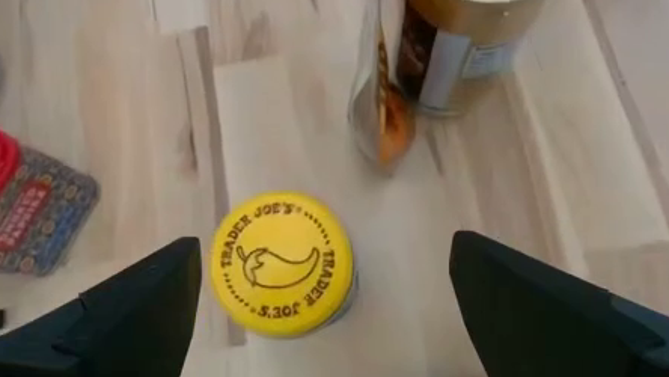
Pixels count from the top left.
Quick check: width of the yellow lid, in centimeters?
Approx. 4.6 cm.
Depth reading at the yellow lid, in centimeters?
Approx. 15.8 cm.
